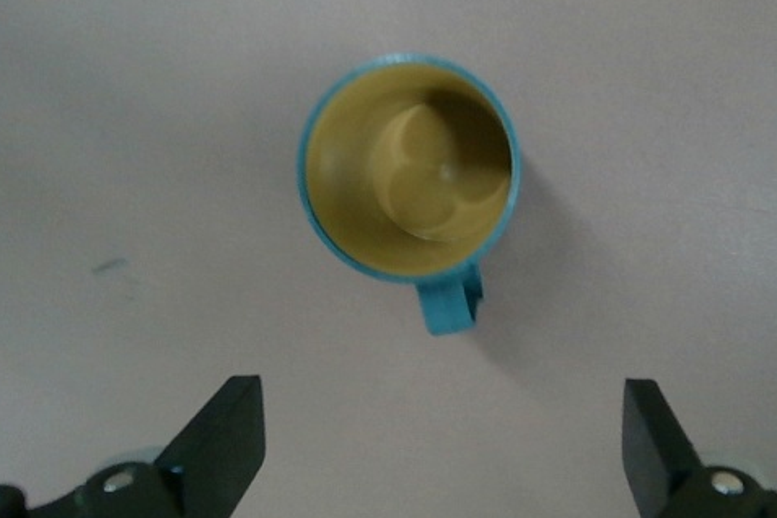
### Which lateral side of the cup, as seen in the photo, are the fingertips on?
Right.

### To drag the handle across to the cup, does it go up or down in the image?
Up.

